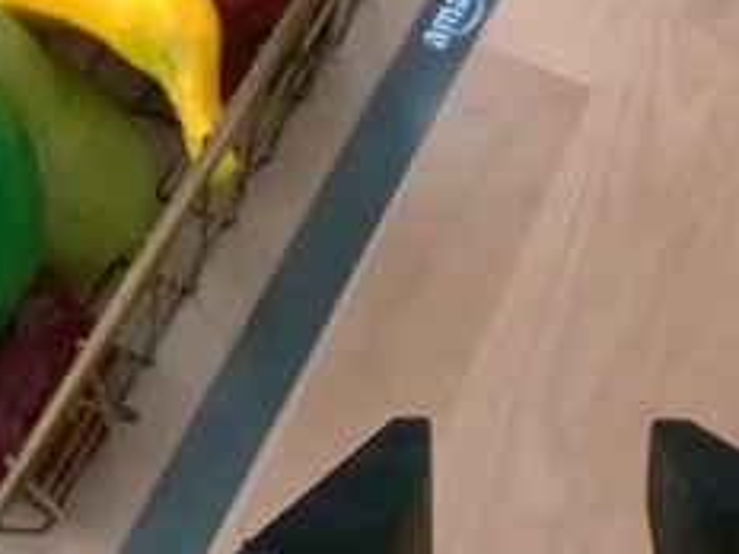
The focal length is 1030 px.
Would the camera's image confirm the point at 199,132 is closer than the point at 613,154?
Yes

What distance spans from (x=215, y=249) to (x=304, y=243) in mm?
31

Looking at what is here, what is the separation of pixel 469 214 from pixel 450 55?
0.226 feet

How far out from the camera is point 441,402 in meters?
0.346

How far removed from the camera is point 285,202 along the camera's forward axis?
0.375 m

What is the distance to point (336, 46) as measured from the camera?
15.80 inches

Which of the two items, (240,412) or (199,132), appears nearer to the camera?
(199,132)

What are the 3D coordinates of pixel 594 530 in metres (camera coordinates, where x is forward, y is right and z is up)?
(0.328, 0.073, -0.082)

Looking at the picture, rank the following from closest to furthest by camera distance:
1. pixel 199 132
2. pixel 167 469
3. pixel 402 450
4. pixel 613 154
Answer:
pixel 402 450
pixel 199 132
pixel 167 469
pixel 613 154

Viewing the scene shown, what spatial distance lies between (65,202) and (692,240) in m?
0.215

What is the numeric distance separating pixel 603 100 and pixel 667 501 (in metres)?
0.315

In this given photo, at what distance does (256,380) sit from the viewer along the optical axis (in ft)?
1.144

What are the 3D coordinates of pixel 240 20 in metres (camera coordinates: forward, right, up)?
(0.334, -0.040, 0.082)

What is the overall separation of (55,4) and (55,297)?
86 mm

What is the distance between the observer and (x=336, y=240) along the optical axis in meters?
0.369

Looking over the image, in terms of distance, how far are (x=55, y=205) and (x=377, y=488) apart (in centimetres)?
24.7

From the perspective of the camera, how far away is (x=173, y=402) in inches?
13.62

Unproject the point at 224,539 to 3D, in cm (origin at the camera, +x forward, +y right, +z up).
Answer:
(32.8, -4.5, -8.3)

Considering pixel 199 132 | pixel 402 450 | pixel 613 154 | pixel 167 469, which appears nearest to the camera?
pixel 402 450

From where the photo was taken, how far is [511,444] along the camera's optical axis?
34.0cm

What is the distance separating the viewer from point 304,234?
37.0cm

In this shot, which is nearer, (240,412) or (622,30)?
(240,412)

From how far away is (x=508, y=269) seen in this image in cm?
36.5
